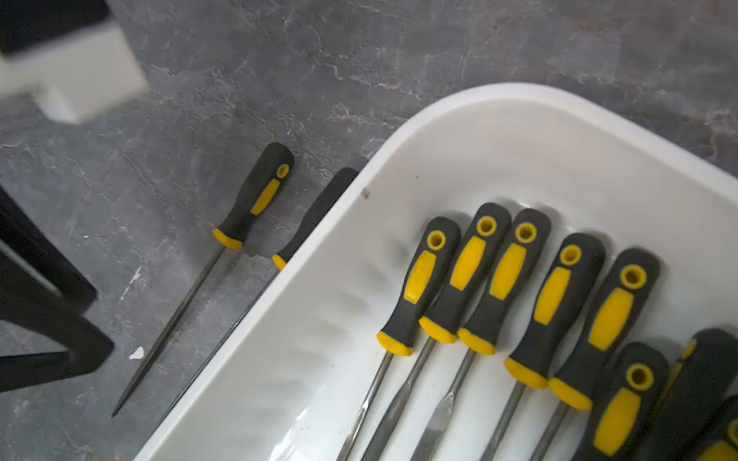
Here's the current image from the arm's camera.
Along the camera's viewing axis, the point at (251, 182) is 23.9cm out.
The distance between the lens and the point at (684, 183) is 11.8cm.
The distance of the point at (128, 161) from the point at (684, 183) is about 32.4cm.
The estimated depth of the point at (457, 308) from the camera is 17.9cm.
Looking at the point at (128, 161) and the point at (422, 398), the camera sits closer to the point at (422, 398).
